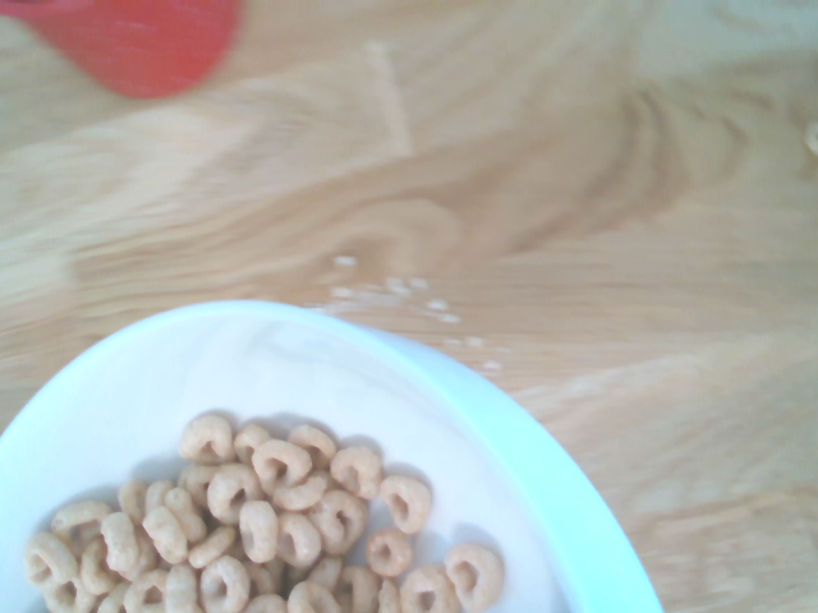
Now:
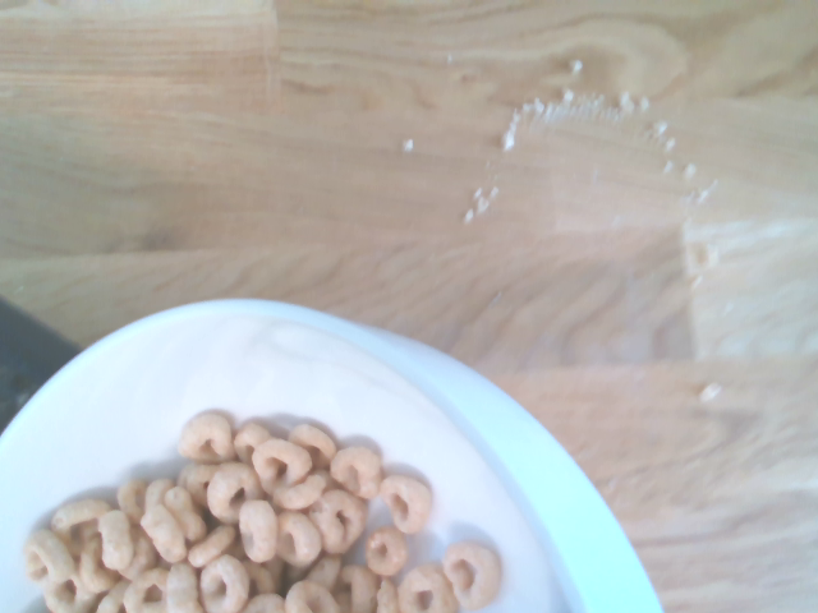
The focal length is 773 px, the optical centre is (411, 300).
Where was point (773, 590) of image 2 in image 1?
out of view
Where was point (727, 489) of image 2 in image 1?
out of view
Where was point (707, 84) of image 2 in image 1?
[483, 243]
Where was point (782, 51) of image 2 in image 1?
[564, 187]
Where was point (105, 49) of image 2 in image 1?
out of view
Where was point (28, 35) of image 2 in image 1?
out of view
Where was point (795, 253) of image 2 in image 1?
[602, 408]
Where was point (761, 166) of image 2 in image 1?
[552, 319]
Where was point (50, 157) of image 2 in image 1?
out of view
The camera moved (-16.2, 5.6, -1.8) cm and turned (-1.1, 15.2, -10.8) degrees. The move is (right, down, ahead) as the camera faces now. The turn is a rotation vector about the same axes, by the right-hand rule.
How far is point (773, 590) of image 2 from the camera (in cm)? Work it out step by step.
Match in image 1: out of view, so can't triangulate
Estimated depth ~ 28.0 cm
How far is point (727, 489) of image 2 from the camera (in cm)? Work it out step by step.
Match in image 1: out of view, so can't triangulate
Estimated depth ~ 28.3 cm
